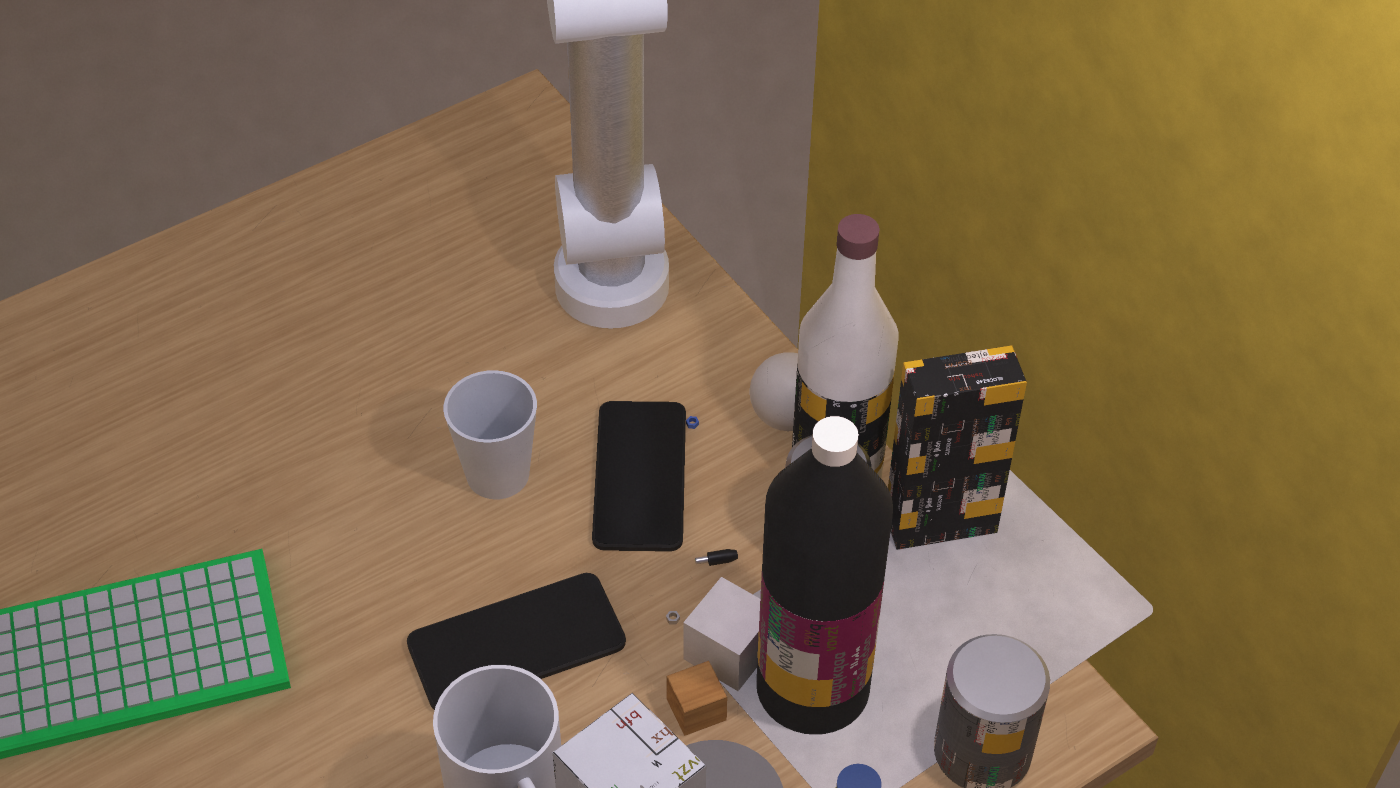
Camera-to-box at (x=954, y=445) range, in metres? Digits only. 1.61
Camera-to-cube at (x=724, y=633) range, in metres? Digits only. 1.59
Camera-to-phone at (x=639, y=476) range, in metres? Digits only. 1.74
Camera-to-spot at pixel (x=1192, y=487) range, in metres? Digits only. 2.07
